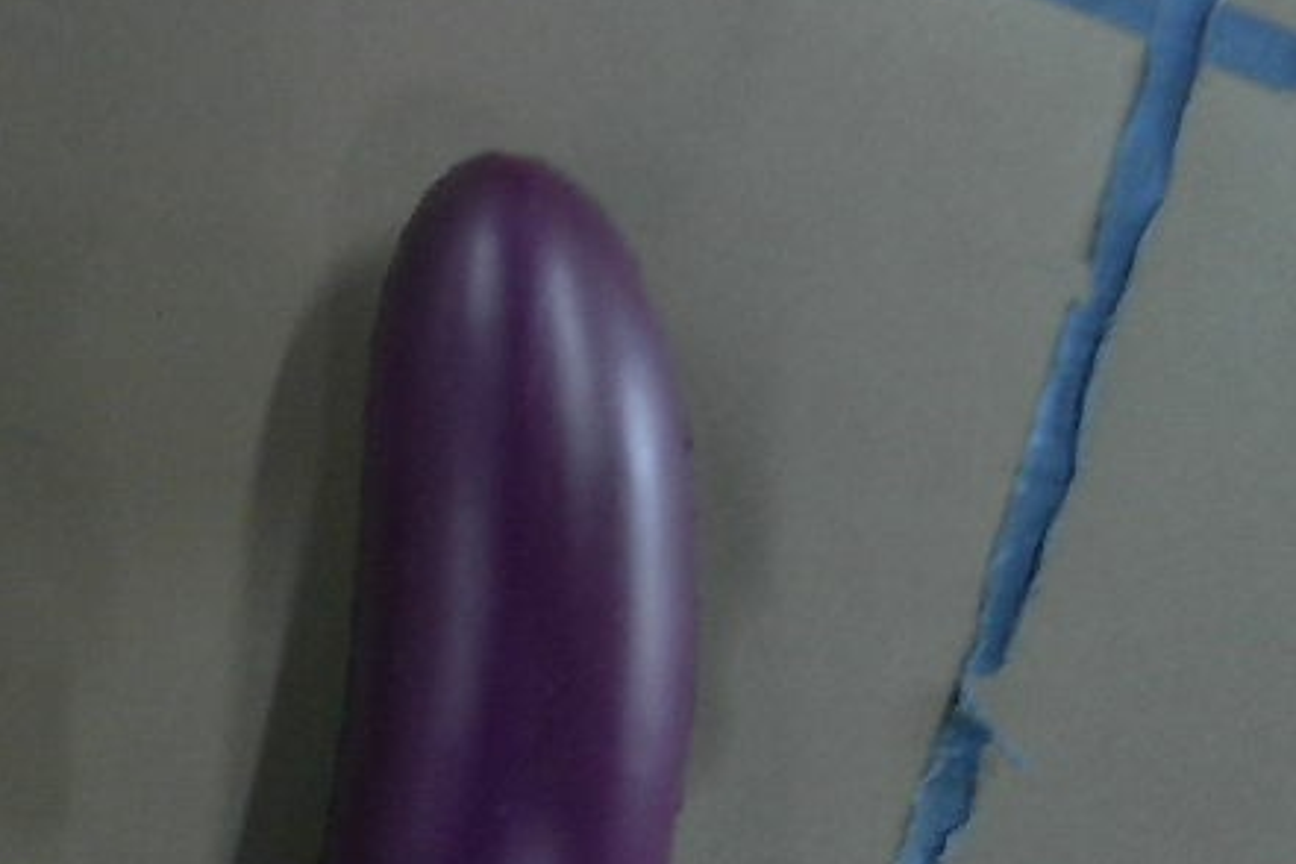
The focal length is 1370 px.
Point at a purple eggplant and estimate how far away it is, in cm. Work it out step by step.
Pixel: (521, 689)
Edge pixels: (359, 593), (695, 635)
Size in the image = √((695 - 359)² + (635 - 593)²) = 339 px
Physical size ≈ 4.3 cm
Depth = focal length × physical size / size in the image = 1370 × 4.3 / 339 = 17.4 cm
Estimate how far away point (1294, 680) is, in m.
0.212
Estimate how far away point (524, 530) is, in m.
0.165
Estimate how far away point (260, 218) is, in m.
0.193
